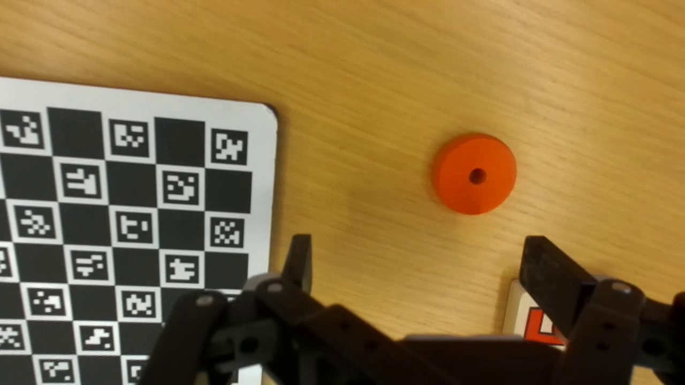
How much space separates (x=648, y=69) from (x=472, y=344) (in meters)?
0.153

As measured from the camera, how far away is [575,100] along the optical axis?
0.562 feet

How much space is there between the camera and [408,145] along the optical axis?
175mm

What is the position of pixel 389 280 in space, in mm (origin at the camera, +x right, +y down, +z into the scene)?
(23, 43, 198)

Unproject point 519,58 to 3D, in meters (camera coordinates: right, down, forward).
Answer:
(0.073, -0.057, 0.164)

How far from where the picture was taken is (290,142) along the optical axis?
0.565 ft

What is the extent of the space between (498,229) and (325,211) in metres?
0.085

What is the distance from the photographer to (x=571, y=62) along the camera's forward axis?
0.166 metres

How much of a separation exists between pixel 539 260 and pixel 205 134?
0.140m

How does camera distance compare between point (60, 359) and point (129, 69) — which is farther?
point (60, 359)

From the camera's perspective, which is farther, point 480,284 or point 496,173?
point 480,284

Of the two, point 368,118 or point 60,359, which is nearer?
point 368,118

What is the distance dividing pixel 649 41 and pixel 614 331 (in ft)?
0.454

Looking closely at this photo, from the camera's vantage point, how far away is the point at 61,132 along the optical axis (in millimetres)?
158

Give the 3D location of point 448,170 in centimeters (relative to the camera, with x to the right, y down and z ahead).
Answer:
(4.6, -1.1, 17.2)

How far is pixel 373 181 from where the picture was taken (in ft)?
0.589

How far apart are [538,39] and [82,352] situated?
25.2 centimetres

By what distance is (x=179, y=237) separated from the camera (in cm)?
17.8

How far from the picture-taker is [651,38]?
164 mm

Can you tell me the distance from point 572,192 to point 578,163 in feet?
0.047

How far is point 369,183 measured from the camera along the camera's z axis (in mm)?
180
